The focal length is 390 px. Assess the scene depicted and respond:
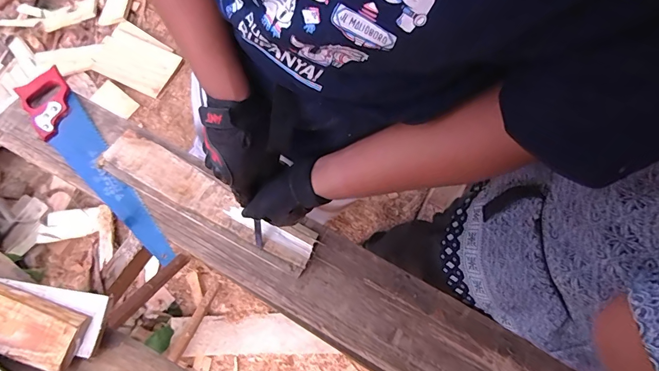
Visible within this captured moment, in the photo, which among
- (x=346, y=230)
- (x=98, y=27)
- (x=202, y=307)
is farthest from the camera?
(x=98, y=27)

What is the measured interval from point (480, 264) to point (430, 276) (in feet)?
0.412

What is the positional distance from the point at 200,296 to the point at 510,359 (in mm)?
989

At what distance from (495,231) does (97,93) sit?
1.459 m

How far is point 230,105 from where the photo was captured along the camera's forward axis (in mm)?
393

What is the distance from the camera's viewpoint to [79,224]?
124.6 centimetres

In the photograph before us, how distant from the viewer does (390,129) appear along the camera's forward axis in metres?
0.436

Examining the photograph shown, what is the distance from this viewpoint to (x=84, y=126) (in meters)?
0.696

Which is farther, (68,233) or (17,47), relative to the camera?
(17,47)

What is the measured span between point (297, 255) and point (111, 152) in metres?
0.382

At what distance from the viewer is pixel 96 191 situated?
0.645m

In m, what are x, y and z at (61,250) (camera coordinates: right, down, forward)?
(-0.915, 0.222, 1.230)

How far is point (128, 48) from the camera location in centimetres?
149.9

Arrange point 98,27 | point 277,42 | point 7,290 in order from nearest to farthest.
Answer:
point 277,42
point 7,290
point 98,27

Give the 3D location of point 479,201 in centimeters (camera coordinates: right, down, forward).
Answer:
(23.2, 2.5, 64.0)

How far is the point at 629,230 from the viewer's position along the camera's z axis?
1.394 feet

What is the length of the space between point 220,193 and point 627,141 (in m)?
0.543

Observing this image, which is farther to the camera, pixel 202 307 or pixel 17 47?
pixel 17 47

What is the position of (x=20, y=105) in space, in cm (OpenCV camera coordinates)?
(-60.6, -15.6, 69.9)

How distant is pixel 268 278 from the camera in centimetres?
63.9

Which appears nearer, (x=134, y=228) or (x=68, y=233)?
(x=134, y=228)

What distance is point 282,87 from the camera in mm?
391

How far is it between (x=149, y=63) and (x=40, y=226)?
72.8cm
